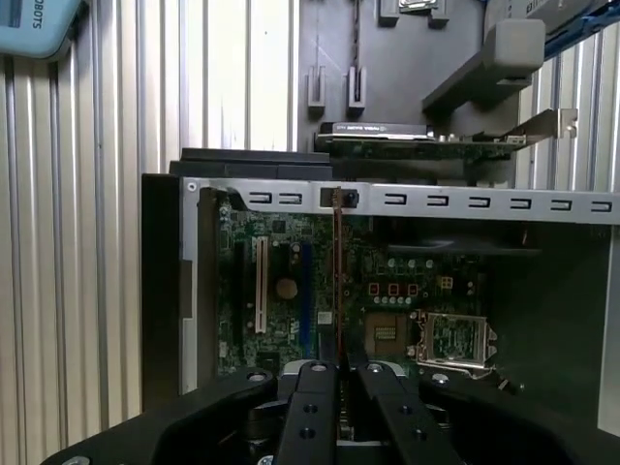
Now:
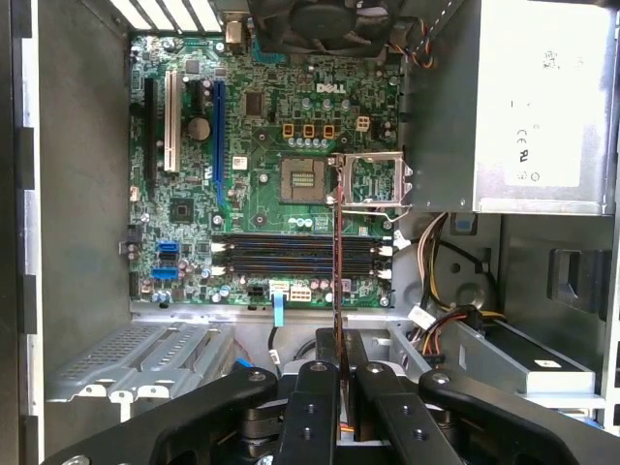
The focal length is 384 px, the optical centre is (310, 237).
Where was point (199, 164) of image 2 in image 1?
[285, 319]
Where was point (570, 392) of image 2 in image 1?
out of view
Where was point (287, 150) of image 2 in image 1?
[371, 305]
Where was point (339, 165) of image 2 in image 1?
[422, 321]
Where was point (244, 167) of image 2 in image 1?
[329, 321]
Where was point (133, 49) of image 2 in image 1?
[221, 210]
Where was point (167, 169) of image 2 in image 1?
[257, 330]
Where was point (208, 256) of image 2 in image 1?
hidden
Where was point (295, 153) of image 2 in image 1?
[379, 308]
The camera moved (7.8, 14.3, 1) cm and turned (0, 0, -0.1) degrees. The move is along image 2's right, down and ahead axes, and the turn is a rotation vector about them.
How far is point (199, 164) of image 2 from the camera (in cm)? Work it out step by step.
In image 1: (285, 319)
Lens distortion: small
Corrected for the turn = (285, 319) rotated by (0, 0, 0.1) degrees = (285, 319)
Parallax in y = 319 - 164 = 155 px
Pixels from centre = 319 - 237 = 82 px
Depth = (focal length * move down - pixels from centre * move ahead) / parallax = (384 * 14.3 - 82 * 1) / 155 = (5491.2 - 82) / 155 = 5409.2 / 155 = 34.9 cm
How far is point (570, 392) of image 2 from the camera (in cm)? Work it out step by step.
In image 1: out of view, so can't triangulate
Estimated depth ~ 22.1 cm
